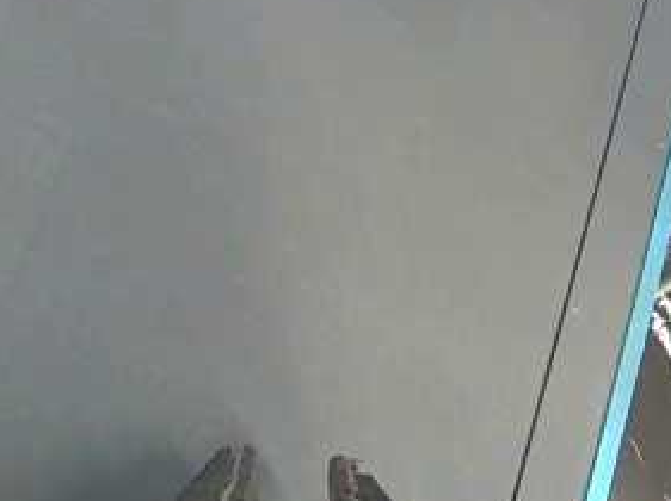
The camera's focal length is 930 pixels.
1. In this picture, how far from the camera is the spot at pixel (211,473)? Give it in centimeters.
Looks like 12.7 cm.
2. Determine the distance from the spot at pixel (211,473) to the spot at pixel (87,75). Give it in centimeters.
Looks like 8.4 cm.
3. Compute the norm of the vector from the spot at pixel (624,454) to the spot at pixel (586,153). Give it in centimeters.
Approximately 40.9 cm.
